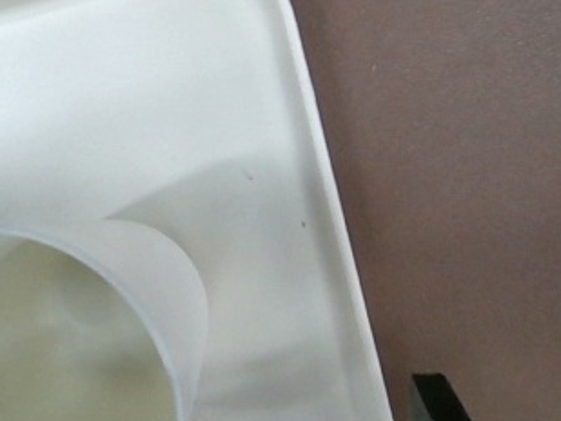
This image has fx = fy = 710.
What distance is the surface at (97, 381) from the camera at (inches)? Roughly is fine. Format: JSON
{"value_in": 9}

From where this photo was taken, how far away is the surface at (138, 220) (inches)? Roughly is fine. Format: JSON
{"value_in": 9}

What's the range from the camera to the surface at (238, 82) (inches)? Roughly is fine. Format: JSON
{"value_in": 8}

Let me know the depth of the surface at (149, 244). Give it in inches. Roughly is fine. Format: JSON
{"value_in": 8}

